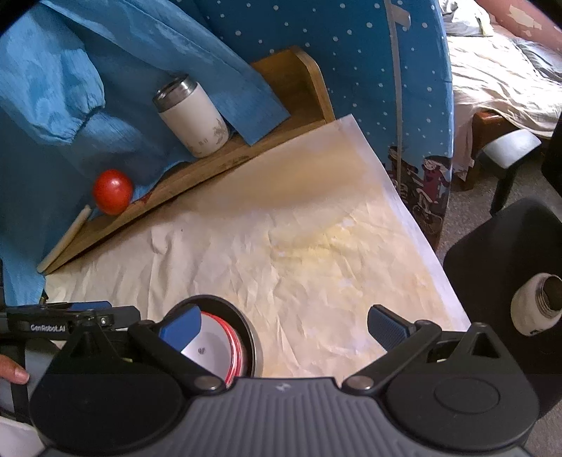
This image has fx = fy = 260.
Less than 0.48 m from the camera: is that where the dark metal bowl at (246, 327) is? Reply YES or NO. YES
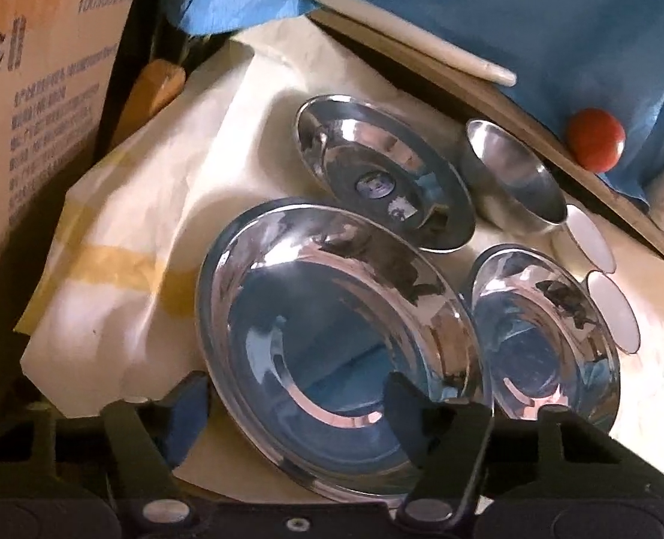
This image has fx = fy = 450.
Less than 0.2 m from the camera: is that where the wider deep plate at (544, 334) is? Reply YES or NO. NO
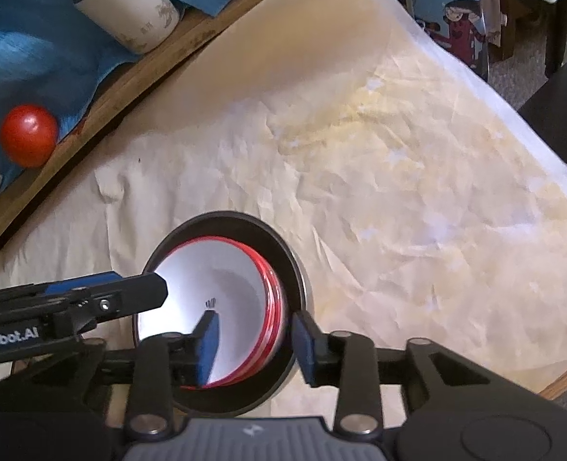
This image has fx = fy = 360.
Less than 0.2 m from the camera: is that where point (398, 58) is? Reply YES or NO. NO
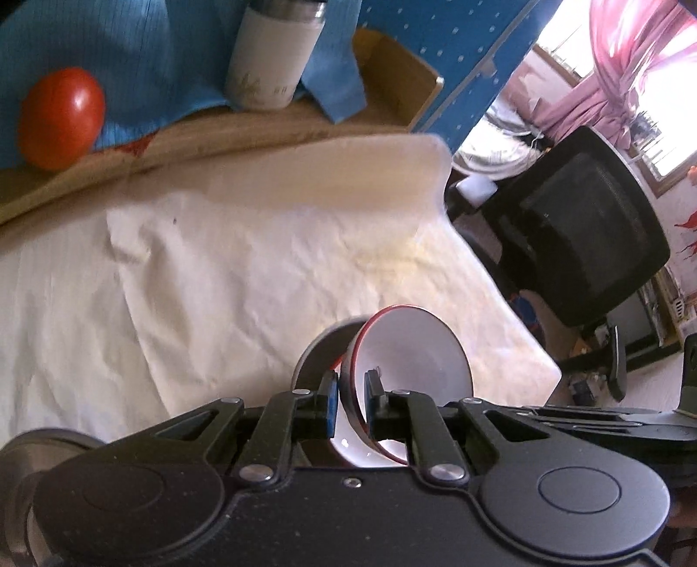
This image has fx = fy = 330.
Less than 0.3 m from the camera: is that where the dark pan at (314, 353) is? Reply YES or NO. YES
